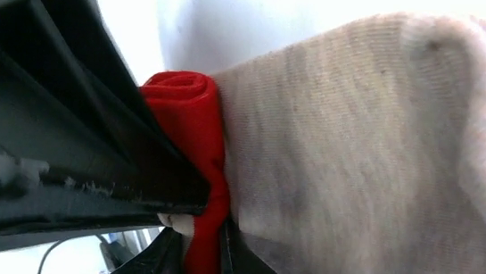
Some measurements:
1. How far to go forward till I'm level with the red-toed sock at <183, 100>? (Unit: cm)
1.2 centimeters.
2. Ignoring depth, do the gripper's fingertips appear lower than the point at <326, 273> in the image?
No.
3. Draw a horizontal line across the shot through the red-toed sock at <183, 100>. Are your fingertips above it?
No.
